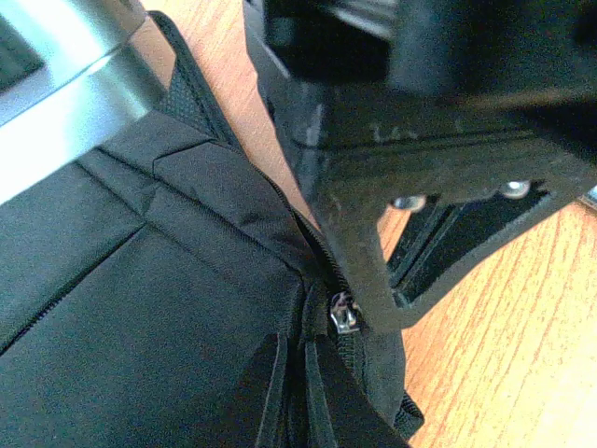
What's the z-distance of the surface at (212, 325) from the camera (centimetres)? -> Around 16.7 cm
Need depth of the surface at (99, 273) from the camera. Measure in centimetres. -> Around 19.2 cm
I need to know: is the metal zip slider seen at (343, 317) nearer the camera than the surface at (94, 409) is? -> Yes
